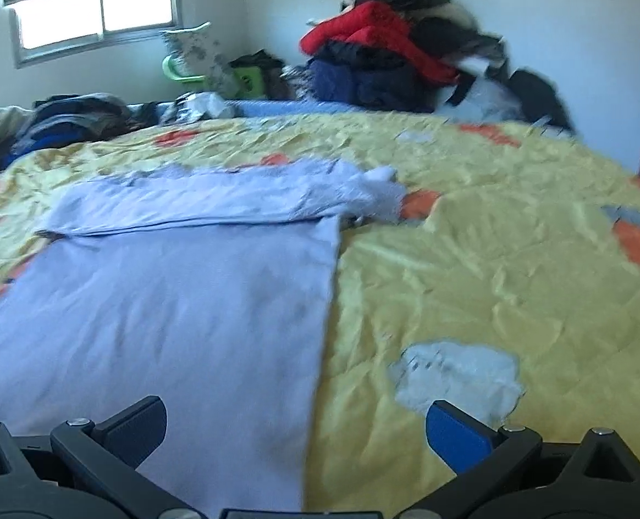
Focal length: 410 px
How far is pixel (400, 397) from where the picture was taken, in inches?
Around 7.6 inches.
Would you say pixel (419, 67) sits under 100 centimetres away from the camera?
No
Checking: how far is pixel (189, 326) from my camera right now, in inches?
The camera is 9.5 inches from pixel (189, 326).
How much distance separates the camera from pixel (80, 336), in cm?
I'd estimate 23.4 centimetres.
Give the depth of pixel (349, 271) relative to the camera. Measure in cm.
Its depth is about 29.3 centimetres.
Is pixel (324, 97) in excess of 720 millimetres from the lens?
Yes
